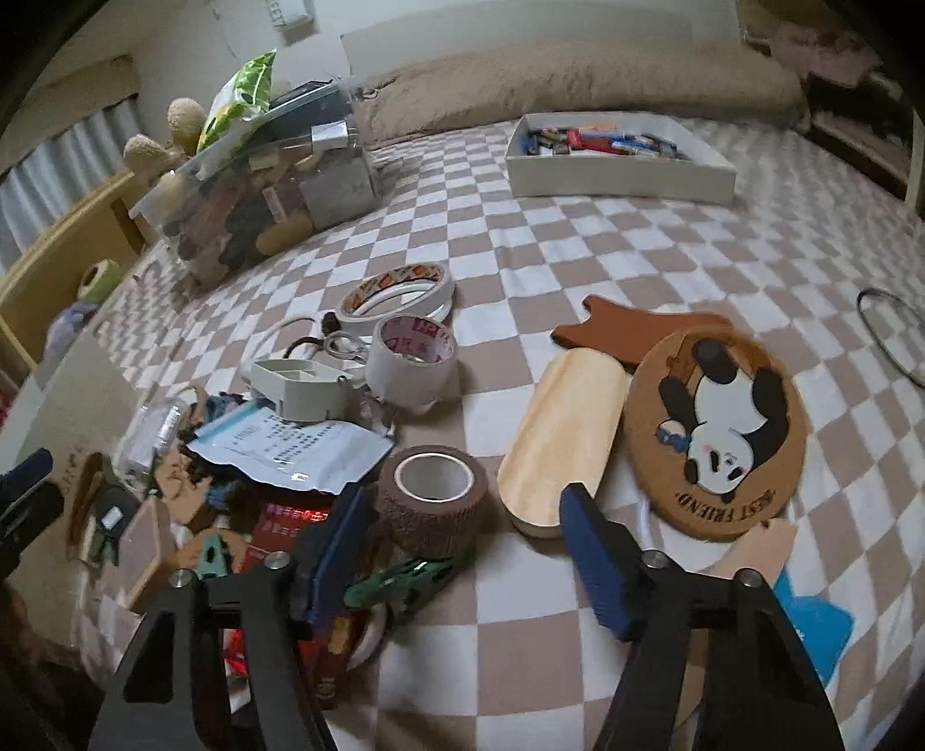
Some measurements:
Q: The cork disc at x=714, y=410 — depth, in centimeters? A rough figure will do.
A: Around 13 centimetres.
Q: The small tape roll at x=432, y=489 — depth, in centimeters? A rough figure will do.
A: Around 14 centimetres.
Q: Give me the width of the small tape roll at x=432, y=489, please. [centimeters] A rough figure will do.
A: Around 4 centimetres.
